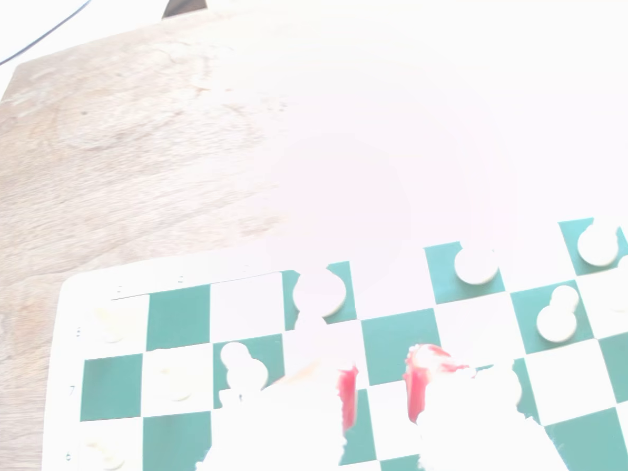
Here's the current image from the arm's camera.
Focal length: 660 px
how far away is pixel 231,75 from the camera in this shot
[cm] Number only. 45.8
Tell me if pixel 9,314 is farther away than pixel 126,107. no
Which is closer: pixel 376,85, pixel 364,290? pixel 364,290
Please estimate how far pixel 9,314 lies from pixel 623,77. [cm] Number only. 43.5
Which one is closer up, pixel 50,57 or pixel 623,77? pixel 623,77
